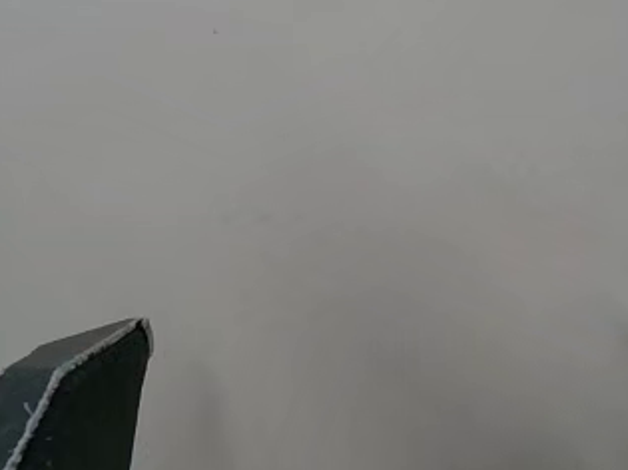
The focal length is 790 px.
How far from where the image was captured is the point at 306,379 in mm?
134

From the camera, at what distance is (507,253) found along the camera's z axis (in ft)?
0.452

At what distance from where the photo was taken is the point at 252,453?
0.421 ft

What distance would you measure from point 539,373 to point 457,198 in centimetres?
4.0

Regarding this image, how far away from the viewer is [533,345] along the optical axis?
0.125 meters

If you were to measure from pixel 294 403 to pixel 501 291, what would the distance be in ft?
0.132

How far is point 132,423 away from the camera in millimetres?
98

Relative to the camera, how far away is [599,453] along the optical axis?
0.112 m

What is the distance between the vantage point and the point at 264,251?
15.6 centimetres

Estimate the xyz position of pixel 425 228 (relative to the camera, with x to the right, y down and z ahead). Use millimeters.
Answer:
(21, -1, 147)

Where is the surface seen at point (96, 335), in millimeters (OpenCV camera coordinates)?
(-27, 12, 98)

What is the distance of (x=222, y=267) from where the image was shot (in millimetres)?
157

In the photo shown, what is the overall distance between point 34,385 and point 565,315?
0.086 meters

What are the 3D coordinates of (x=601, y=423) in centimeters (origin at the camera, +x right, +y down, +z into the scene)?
(4.3, 2.8, 11.5)

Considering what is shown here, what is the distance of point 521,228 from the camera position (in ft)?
0.460
